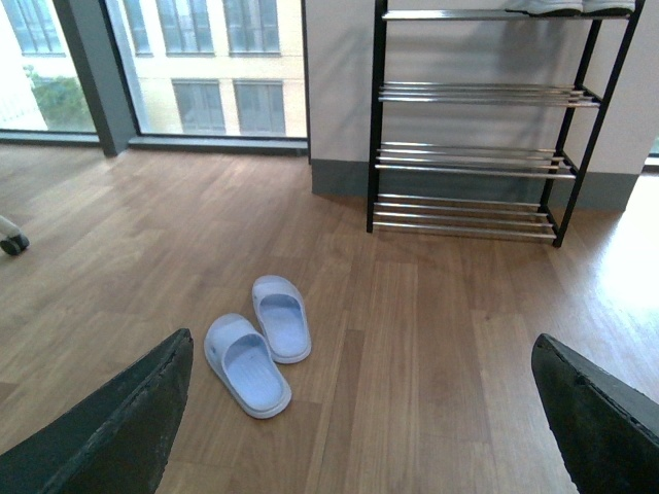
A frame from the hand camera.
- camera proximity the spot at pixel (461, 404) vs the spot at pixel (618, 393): spot at pixel (618, 393)
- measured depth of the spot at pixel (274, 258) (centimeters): 104.7
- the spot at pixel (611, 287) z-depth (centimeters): 92.2
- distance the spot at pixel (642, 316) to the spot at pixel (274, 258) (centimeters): 82.2
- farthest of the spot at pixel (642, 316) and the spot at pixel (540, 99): spot at pixel (540, 99)
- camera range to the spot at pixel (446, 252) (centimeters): 105.7
